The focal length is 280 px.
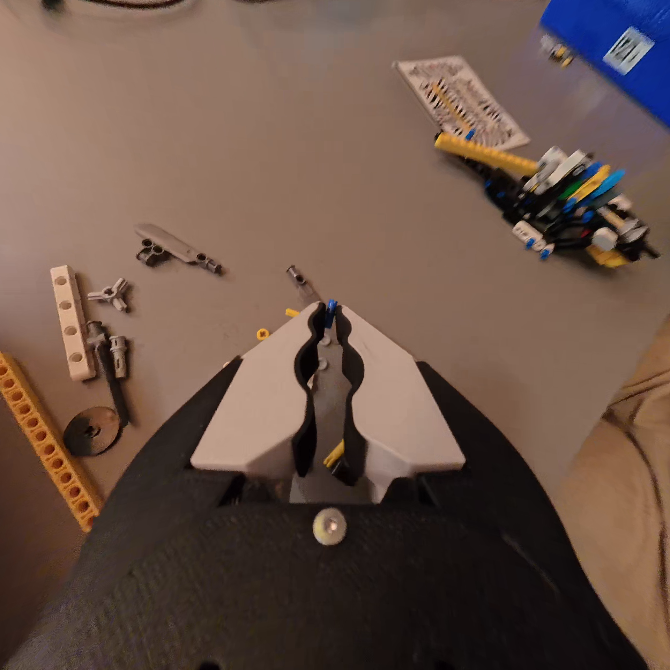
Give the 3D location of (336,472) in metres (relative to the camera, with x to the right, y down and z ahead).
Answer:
(0.001, 0.077, 0.157)

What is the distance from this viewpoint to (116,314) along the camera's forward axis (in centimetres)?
16.8

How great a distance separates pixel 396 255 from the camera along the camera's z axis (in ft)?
0.74

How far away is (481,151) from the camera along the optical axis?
255mm

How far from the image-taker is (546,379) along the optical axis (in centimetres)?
21.6

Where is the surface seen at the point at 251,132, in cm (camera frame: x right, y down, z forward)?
(-7.2, -17.3, 24.0)

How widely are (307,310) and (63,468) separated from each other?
13.7 centimetres

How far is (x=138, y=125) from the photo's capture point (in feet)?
0.71

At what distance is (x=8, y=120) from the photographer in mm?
197

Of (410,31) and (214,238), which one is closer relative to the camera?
(214,238)

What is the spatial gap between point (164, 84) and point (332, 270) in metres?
0.22

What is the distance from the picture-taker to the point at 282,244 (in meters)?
0.21

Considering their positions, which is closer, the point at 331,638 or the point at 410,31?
the point at 331,638

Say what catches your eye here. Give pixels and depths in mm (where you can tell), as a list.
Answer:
- instruction sheet (460,101): 319 mm
- counter (290,163): 237 mm
- small blue pin (330,311)
- grey connector (300,281): 199 mm
- half-built model (565,203): 254 mm

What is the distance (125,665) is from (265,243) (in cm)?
20.3

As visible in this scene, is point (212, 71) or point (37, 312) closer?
point (37, 312)

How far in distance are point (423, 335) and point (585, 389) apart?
5.44 inches

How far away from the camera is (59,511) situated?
0.435 ft
